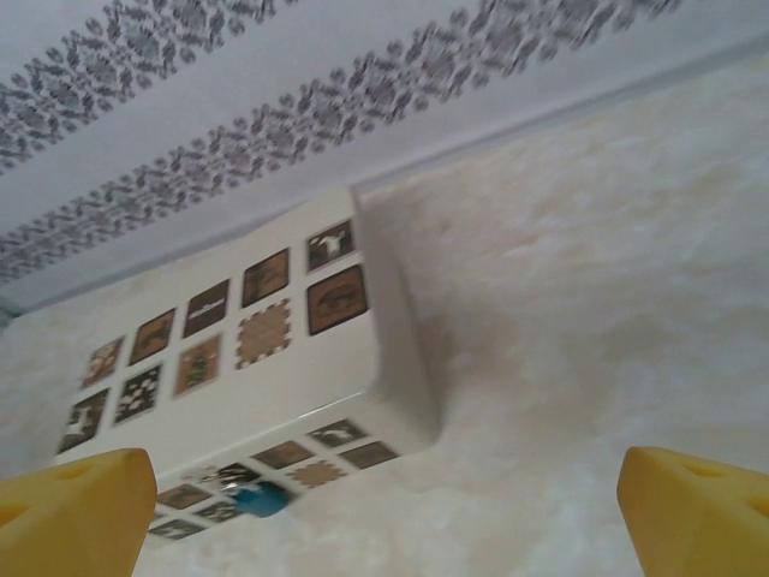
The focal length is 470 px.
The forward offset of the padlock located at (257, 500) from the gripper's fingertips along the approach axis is 13.3 cm.
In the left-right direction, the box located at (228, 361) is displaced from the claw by 9.4 cm left.
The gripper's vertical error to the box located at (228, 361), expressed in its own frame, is 8.8 cm down.
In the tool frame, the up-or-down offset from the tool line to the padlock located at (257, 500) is 16.4 cm down.
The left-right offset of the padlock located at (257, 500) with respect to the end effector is 7.7 cm left.
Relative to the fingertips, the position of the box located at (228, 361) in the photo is higher.
